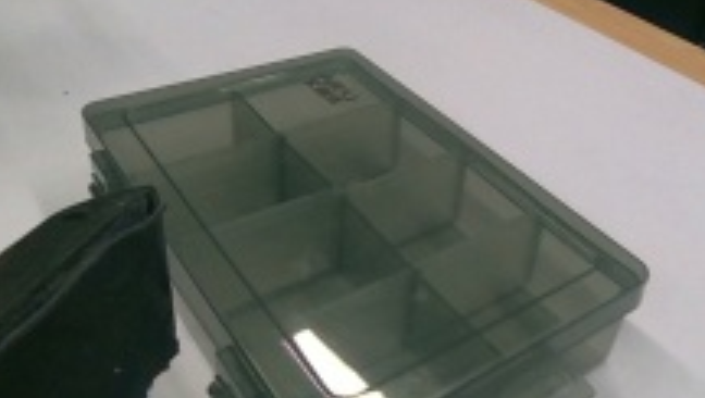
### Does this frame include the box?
Yes

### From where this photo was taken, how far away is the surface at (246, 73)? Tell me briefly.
Along the camera's viewing axis, the surface at (246, 73) is 0.346 metres out.

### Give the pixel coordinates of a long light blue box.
I can't answer that: there isn't a long light blue box in the photo.

